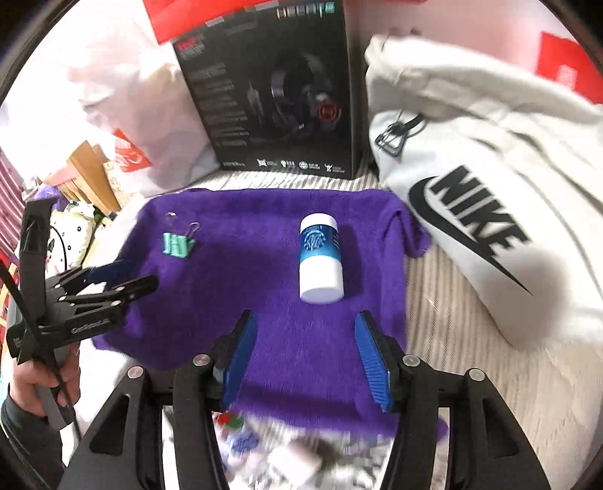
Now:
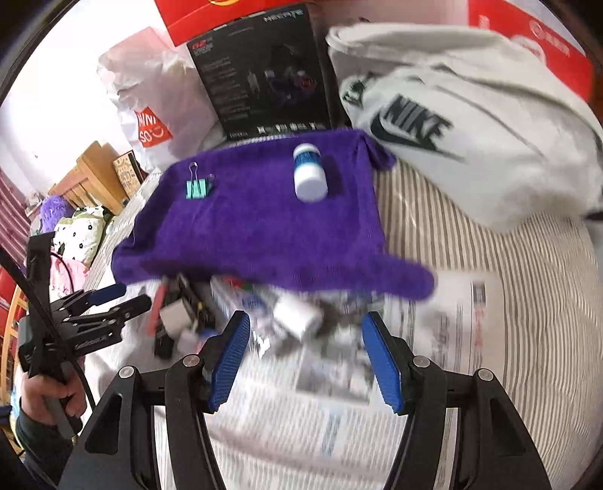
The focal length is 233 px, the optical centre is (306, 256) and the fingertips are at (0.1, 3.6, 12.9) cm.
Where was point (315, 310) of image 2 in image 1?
[314, 461]
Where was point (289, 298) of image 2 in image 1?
[285, 441]
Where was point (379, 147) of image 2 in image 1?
[414, 222]
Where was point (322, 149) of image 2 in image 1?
[340, 218]
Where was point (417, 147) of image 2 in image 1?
[469, 245]
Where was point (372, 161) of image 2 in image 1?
[405, 246]
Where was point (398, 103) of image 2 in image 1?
[459, 179]
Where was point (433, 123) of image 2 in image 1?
[503, 225]
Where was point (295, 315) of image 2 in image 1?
[291, 466]
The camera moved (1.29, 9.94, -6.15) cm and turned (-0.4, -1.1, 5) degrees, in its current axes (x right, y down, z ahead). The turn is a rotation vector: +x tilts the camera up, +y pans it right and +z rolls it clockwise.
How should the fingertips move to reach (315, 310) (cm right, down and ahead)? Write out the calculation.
Same point in image 1: (314, 461)
Lens distortion: too large to triangulate
Depth by eye ≈ 17.7 cm
Right of the camera = (x − centre x) × depth / focal length = (315 − 306) × 17.7 / 233 = 0.7 cm
Down from the camera = (y − centre y) × depth / focal length = (310 − 256) × 17.7 / 233 = 4.1 cm
From the fingertips = (right, down, depth) − fingertips = (0.7, 4.1, 17.7) − (0.1, 3.6, 12.9) = (0.6, 0.5, 4.8) cm
Between the fingers? no
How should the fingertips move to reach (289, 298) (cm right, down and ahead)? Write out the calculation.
Same point in image 1: (285, 441)
Lens distortion: too large to triangulate
Depth by eye ≈ 18.1 cm
Right of the camera = (x − centre x) × depth / focal length = (289 − 306) × 18.1 / 233 = -1.3 cm
Down from the camera = (y − centre y) × depth / focal length = (298 − 256) × 18.1 / 233 = 3.3 cm
From the fingertips = (right, down, depth) − fingertips = (-1.3, 3.3, 18.1) − (0.1, 3.6, 12.9) = (-1.4, -0.3, 5.2) cm
Between the fingers? no
